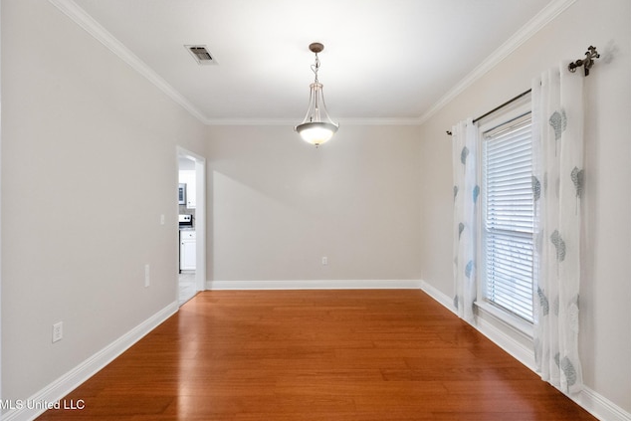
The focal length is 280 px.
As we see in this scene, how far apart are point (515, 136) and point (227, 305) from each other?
12.3ft

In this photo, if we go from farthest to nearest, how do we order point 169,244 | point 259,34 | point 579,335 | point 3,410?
point 169,244
point 259,34
point 579,335
point 3,410

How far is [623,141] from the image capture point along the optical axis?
1.58 meters

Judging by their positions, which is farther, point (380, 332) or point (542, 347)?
point (380, 332)

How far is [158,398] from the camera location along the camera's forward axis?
1.90m

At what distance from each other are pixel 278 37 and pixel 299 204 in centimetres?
255

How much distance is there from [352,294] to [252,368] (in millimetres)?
2278

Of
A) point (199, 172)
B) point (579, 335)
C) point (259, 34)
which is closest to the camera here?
point (579, 335)

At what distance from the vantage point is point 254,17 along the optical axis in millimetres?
2107

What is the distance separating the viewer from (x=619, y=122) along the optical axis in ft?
5.25

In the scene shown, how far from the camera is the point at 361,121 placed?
450cm

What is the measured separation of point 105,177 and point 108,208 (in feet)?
0.84

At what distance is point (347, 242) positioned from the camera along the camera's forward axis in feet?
14.9

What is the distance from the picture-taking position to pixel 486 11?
81.2 inches

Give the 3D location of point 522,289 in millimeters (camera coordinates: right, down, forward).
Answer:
(1785, 681, 2453)

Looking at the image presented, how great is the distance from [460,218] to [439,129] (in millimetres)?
1414

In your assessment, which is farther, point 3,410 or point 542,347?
point 542,347

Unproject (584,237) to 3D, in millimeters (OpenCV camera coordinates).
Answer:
(1692, 170, 1785)

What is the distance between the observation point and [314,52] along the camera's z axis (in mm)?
2545

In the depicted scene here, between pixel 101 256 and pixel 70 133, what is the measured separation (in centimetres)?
95

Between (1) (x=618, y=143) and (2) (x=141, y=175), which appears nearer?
(1) (x=618, y=143)

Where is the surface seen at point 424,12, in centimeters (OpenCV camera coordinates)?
(79, -144, 207)

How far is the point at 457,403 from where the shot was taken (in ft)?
6.08
